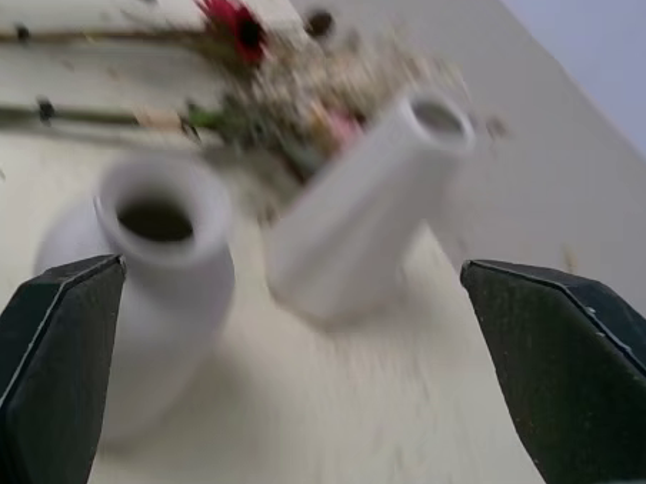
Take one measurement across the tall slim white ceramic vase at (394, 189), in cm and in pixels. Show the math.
True span ~ 14.4 cm
Edges: (294, 309), (461, 110)
Span in the image = sqrt((461 - 294)**2 + (309 - 110)**2) = 260 px
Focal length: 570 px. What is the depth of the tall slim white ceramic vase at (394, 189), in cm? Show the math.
Distance = focal length * true span / span in the image = 570 * 14.4 / 260 = 31.6 cm
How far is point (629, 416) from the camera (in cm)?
6.3
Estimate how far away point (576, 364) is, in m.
0.072
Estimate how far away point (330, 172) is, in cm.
31.0
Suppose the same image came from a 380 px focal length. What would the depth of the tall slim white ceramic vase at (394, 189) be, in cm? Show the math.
Distance = focal length * true span / span in the image = 380 * 14.4 / 260 = 21.0 cm
